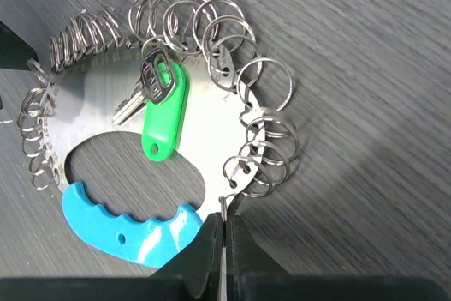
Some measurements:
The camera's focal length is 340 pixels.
Which of the green-headed key at (164, 79) or the light-blue curved handle has the larger y coordinate if y increases downward in the image?

the light-blue curved handle

If I poke the light-blue curved handle on its left side, will it slide toward the centre of the photo?

yes

